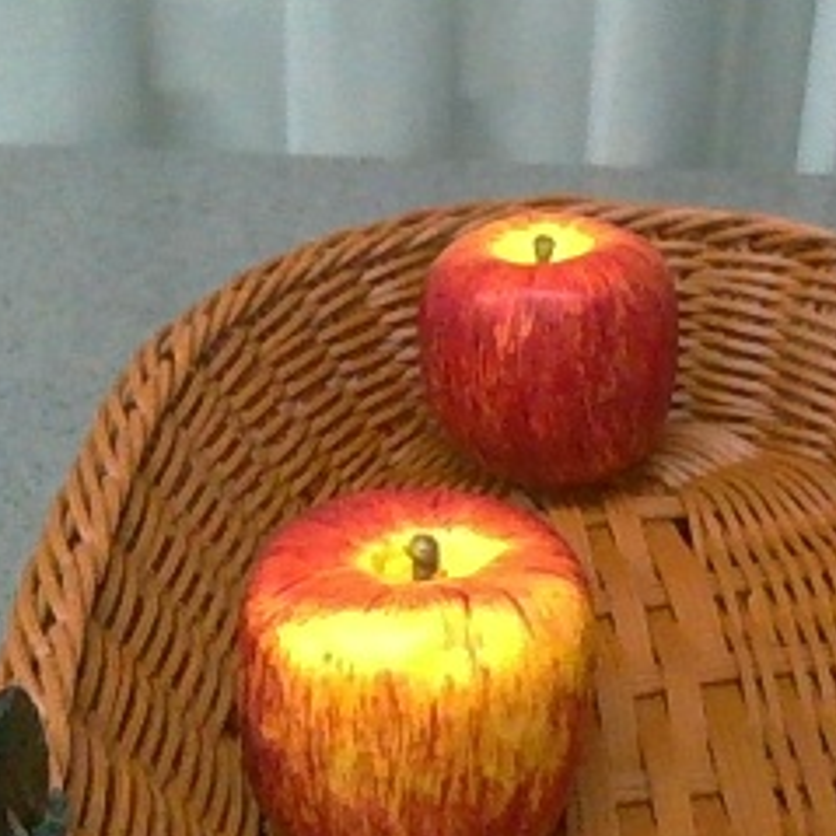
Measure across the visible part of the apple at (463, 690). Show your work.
Actual size ≈ 6.3 cm
Edge pixels: (239, 690), (589, 690)
Size in pixels = 589 − 239 = 350 px
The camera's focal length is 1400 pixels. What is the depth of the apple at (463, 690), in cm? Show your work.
Depth = focal length × actual size / size in pixels = 1400 × 6.3 / 350 = 25.2 cm
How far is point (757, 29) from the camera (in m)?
0.657
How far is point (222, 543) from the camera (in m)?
0.323
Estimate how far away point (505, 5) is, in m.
0.661
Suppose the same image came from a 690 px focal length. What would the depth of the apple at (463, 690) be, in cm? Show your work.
Depth = focal length × actual size / size in pixels = 690 × 6.3 / 350 = 12.4 cm
